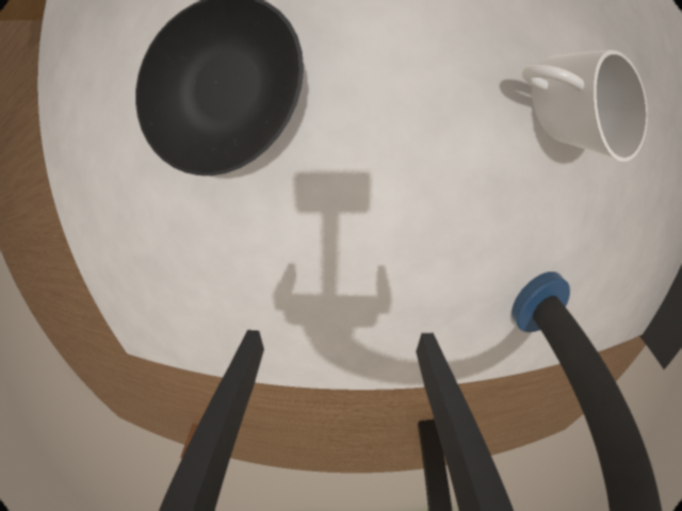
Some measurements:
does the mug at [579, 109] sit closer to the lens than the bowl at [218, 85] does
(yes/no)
Yes.
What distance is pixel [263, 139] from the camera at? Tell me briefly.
Around 17.1 cm.
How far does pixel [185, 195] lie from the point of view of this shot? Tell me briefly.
Around 22.1 cm.
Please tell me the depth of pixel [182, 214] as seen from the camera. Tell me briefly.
Roughly 23.1 cm.
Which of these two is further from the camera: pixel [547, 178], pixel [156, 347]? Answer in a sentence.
Pixel [156, 347] is further away.
